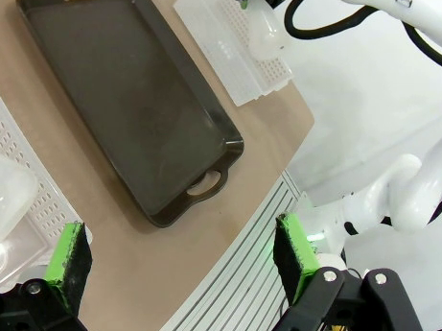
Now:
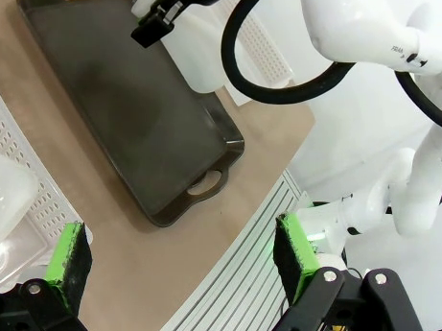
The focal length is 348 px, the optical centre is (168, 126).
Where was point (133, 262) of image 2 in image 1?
[133, 262]
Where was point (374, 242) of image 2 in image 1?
[373, 242]
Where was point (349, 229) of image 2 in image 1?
[348, 229]
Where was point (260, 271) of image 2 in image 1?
[260, 270]
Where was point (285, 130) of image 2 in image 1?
[284, 130]
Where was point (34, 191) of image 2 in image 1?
[33, 191]
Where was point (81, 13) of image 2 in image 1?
[81, 14]
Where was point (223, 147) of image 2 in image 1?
[223, 147]
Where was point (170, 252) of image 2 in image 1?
[169, 253]
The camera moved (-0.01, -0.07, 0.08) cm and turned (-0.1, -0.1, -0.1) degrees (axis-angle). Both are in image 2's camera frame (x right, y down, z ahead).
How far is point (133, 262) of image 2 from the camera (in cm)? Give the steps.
Same point in image 1: (133, 262)
Lens distortion: too large to triangulate
Estimated depth ≈ 41.2 cm
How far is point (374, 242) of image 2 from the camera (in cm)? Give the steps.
Same point in image 1: (373, 242)
Lens distortion: too large to triangulate
Estimated depth ≈ 141.0 cm
